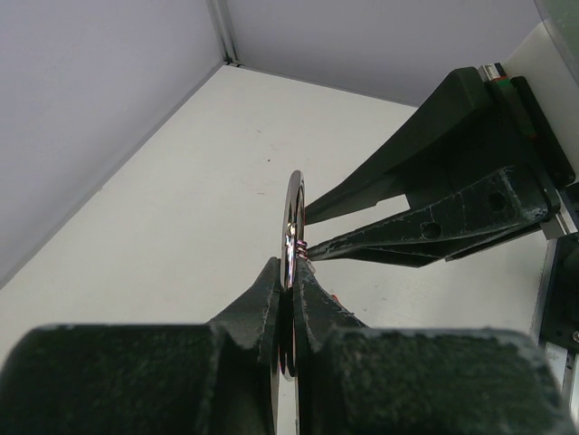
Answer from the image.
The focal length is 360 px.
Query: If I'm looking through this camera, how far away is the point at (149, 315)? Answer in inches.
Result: Roughly 19.5 inches from the viewpoint.
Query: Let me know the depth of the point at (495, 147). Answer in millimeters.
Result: Depth: 151 millimeters.
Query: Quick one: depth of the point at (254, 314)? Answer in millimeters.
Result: 86 millimeters or so.
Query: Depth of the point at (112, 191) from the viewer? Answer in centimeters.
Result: About 64.0 centimeters.
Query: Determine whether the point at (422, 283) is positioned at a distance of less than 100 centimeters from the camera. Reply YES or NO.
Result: YES
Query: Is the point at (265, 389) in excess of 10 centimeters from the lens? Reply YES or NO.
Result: NO
